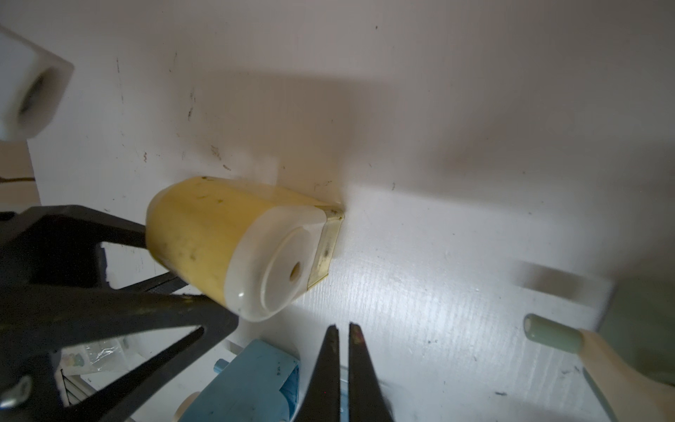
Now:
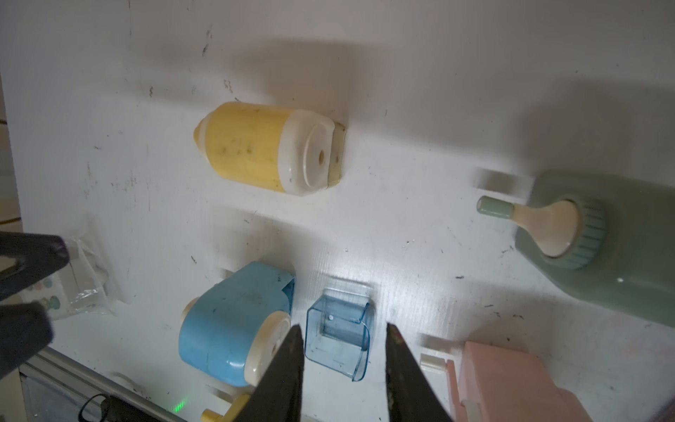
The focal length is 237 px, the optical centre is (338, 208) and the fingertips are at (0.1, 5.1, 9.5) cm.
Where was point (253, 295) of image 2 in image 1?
[245, 406]
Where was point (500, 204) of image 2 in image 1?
[561, 332]
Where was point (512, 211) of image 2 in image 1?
[580, 343]
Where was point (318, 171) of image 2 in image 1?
[288, 288]
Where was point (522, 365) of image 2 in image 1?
out of view
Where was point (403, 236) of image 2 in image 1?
[422, 335]
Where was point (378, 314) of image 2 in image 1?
[396, 417]
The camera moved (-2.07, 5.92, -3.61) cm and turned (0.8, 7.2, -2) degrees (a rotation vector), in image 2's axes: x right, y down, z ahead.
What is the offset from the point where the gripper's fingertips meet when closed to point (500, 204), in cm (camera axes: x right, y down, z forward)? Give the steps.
Same point in image 1: (561, 332)
Lens distortion: small
Without the rotation = (561, 332) rotated by (-0.8, -7.2, 2) degrees = (508, 330)
Shift in y = 330 - 204 = 126 px
Pixels from centre = 330 - 208 = 122 px
Depth = (focal length * move down - pixels from centre * move ahead) / shift = (237 * 5.92 - 122 * (-3.61)) / 126 = (1403.04 - (-440.42)) / 126 = 1843.46 / 126 = 14.6 cm
Right of the camera = (x - centre x) * depth / focal length = (500 - 338) * 14.6 / 237 = 10.0 cm
Down from the camera = (y - centre y) * depth / focal length = (204 - 208) * 14.6 / 237 = -0.2 cm
Offset = (right, down, depth) - fingertips = (10.0, -0.2, 14.6) - (0.1, 5.1, 9.5) = (9.9, -5.3, 5.1) cm
Between the fingers? no
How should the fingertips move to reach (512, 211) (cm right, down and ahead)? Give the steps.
Same point in image 1: (580, 343)
Lens distortion: small
Without the rotation = (580, 343) rotated by (-0.8, -7.2, 2) degrees = (523, 340)
Shift in y = 340 - 211 = 129 px
Pixels from centre = 340 - 208 = 132 px
Depth = (focal length * move down - pixels from centre * move ahead) / shift = (237 * 5.92 - 132 * (-3.61)) / 129 = (1403.04 - (-476.52)) / 129 = 1879.56 / 129 = 14.6 cm
Right of the camera = (x - centre x) * depth / focal length = (512 - 338) * 14.6 / 237 = 10.7 cm
Down from the camera = (y - centre y) * depth / focal length = (211 - 208) * 14.6 / 237 = 0.2 cm
Offset = (right, down, depth) - fingertips = (10.7, 0.2, 14.6) - (0.1, 5.1, 9.5) = (10.6, -4.9, 5.1) cm
Between the fingers? no
